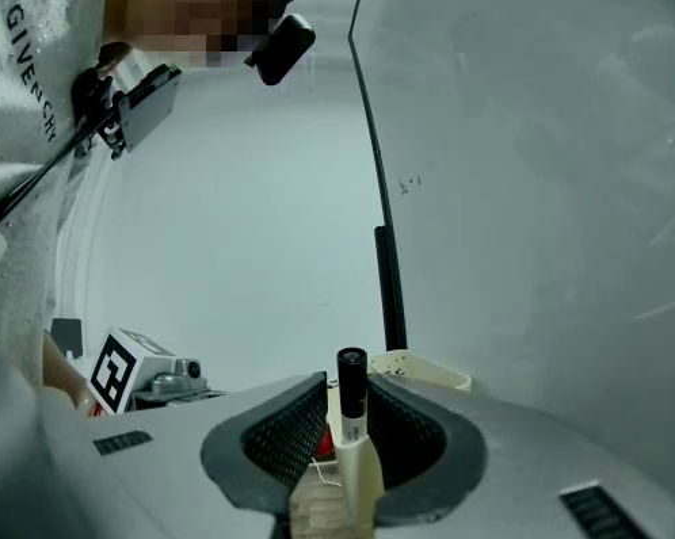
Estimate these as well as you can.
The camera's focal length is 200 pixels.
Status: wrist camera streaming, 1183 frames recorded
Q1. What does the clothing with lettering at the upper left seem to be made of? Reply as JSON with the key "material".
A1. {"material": "fabric"}

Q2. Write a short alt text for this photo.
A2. Gripper camera view of a whiteboard and marker

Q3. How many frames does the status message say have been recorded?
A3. 1183 frames

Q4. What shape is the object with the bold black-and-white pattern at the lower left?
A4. It is shaped like a cube.

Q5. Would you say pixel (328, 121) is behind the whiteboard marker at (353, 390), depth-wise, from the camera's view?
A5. yes

